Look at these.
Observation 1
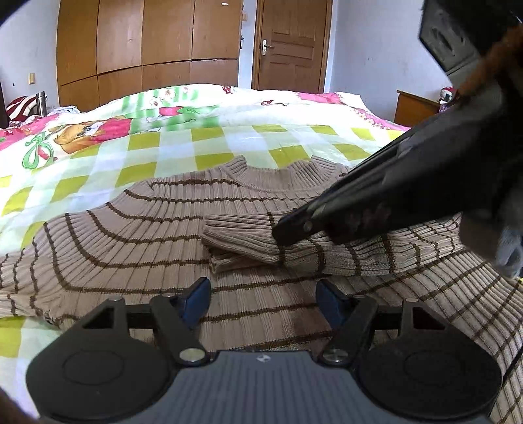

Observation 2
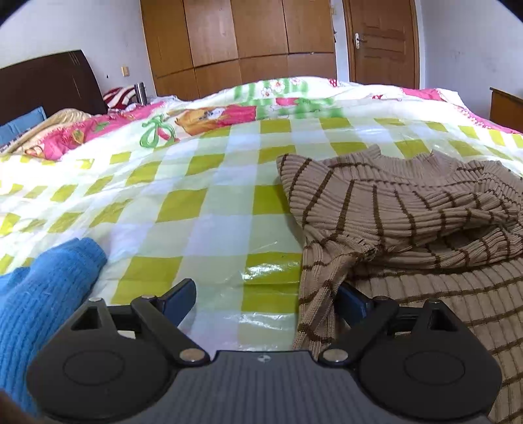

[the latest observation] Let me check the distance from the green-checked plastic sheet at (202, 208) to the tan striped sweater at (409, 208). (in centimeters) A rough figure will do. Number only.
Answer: 20
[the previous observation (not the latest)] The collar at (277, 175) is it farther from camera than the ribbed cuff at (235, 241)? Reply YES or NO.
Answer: YES
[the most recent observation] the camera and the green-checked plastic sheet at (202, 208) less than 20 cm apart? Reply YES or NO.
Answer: NO
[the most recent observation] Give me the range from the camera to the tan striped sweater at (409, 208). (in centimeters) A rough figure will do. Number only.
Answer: 19
